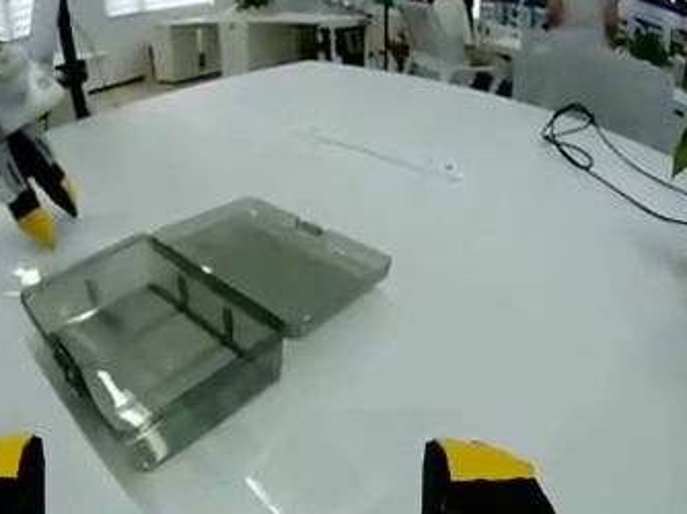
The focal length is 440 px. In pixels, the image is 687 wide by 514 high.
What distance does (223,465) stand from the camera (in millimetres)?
214

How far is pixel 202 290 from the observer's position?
29.5 centimetres

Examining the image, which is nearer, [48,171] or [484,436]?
[484,436]

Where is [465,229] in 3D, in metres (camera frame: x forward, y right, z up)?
(0.446, 0.130, 0.028)

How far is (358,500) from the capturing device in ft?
0.675

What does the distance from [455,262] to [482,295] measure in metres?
0.050

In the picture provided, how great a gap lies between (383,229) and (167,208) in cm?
23.4

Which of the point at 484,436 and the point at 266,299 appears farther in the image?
the point at 266,299

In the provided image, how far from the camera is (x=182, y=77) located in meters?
4.384

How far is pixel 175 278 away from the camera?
12.35 inches

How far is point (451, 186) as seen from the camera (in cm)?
53.5

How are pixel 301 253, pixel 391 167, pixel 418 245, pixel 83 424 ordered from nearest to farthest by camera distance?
pixel 83 424
pixel 301 253
pixel 418 245
pixel 391 167

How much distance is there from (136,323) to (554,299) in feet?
1.149

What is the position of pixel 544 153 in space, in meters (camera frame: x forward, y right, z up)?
(0.686, 0.356, 0.171)

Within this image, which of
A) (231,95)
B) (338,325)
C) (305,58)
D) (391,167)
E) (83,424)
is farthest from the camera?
(305,58)

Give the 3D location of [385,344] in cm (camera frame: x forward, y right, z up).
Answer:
(30.5, 3.1, -6.1)

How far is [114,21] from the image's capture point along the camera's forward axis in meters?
4.018

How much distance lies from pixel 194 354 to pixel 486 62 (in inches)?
92.46

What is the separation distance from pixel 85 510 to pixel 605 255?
20.20 inches

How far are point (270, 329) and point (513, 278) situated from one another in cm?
23.6

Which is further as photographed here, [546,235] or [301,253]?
[546,235]

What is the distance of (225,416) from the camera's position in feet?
0.777

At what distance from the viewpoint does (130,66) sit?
4400 millimetres
